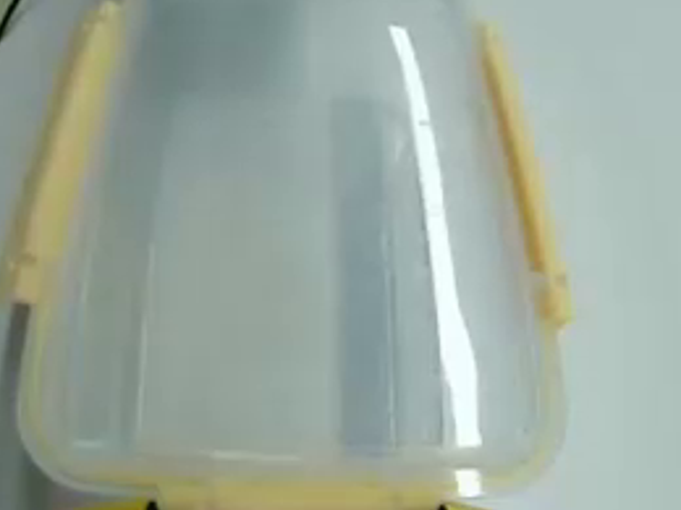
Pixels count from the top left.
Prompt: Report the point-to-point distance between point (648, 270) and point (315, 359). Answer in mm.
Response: 181

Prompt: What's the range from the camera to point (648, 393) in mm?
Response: 227

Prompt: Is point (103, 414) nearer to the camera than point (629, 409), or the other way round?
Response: point (103, 414)

